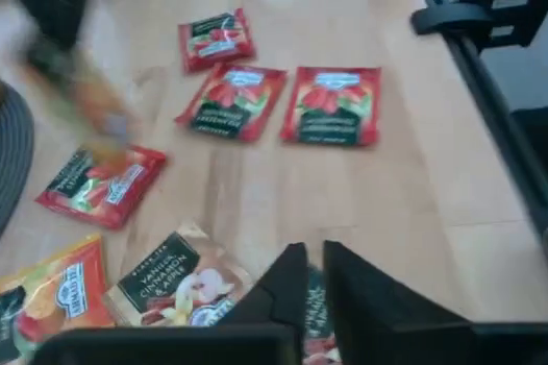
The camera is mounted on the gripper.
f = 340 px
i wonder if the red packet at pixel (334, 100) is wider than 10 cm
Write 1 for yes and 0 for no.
0
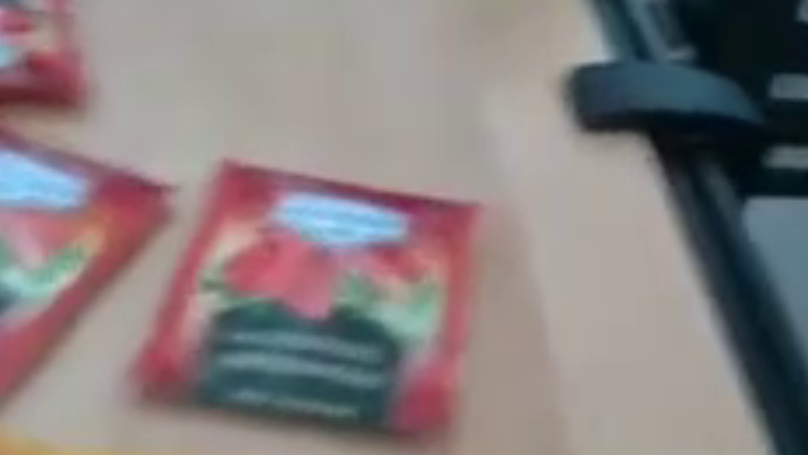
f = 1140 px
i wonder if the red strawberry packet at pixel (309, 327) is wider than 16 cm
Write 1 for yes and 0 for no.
0
